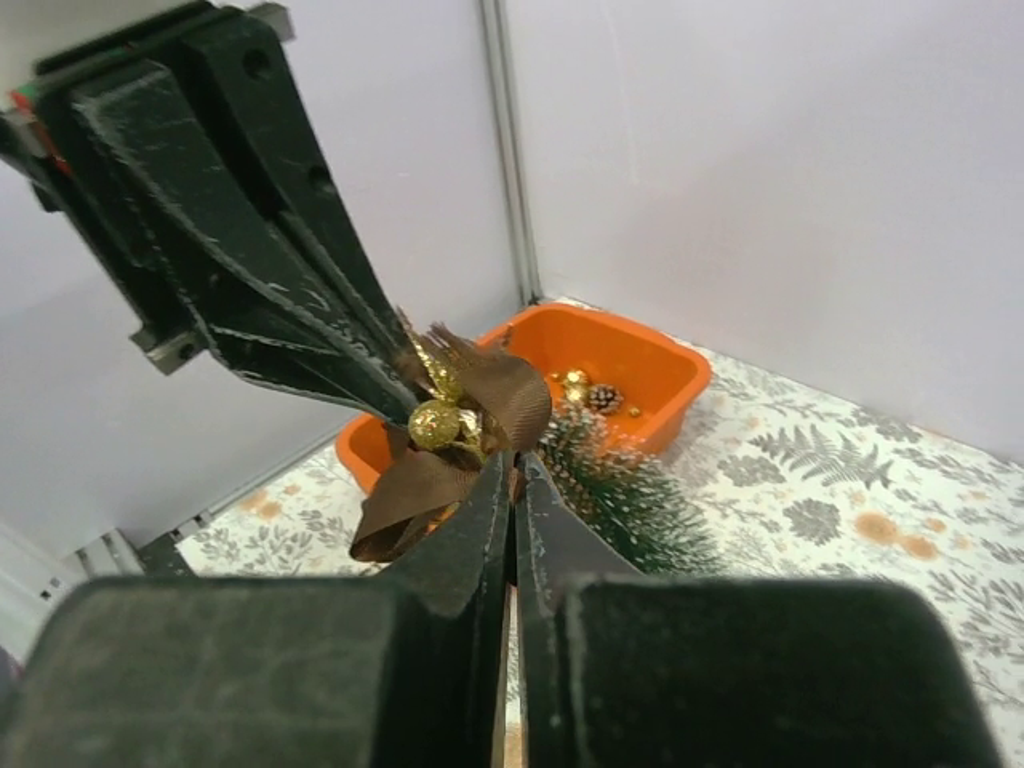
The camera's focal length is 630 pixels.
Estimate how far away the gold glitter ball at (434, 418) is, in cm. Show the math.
True span ≈ 1.4 cm
Edges: (434, 400), (434, 450)
Span in pixels = 450 − 400 = 50 px
Distance = focal length × true span ÷ span in pixels = 630 × 1.4 ÷ 50 = 17.6 cm
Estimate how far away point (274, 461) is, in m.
0.897
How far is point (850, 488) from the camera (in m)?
0.688
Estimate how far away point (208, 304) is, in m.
0.192
